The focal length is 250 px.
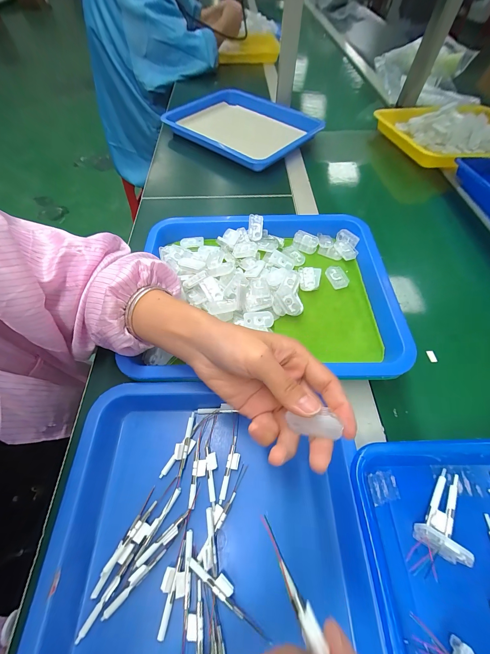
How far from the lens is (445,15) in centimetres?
52.6

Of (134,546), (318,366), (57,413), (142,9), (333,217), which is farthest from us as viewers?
(142,9)

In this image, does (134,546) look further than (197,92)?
No

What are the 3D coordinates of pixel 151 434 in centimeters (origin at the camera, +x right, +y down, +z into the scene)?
(-10.3, 11.9, 27.4)

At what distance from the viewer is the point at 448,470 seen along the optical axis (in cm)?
23.3

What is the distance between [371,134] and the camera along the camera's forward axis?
0.639 m

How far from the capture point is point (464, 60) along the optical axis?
2.358ft

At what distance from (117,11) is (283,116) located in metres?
0.629

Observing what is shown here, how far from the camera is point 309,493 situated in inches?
9.24

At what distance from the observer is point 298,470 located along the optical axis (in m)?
0.244

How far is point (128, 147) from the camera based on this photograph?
3.503 ft

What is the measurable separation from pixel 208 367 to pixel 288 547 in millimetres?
175

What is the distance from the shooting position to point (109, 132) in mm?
1050

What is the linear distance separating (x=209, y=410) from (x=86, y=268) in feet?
0.649

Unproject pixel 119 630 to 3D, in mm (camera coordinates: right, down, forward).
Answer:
(-98, 238, 196)

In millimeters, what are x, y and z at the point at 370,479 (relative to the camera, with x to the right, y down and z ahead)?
(119, 145, 237)

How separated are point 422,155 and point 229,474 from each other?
2.318ft

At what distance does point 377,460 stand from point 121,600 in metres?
0.249

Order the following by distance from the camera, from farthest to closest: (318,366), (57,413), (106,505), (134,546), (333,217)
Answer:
(333,217), (57,413), (106,505), (134,546), (318,366)

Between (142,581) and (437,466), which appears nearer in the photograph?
(142,581)

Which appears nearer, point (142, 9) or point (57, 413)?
point (57, 413)

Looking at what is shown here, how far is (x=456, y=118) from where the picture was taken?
0.601 meters

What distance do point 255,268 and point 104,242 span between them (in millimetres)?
182
